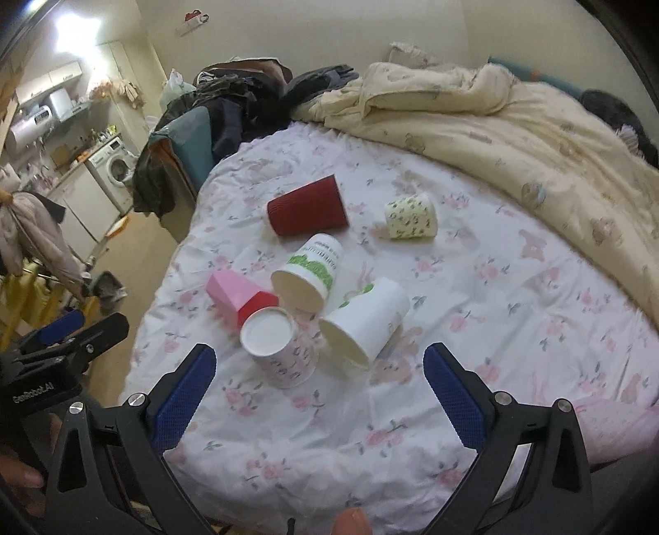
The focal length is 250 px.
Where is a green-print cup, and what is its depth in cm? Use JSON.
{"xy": [308, 272], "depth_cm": 27.9}
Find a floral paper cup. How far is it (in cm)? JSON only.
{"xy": [280, 349], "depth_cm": 21.5}
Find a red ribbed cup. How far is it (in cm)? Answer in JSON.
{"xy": [307, 211], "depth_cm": 36.9}
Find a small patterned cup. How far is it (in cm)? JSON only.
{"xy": [412, 217], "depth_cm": 32.8}
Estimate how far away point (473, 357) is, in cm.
22.3
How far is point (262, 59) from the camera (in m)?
0.936
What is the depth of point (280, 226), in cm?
38.7
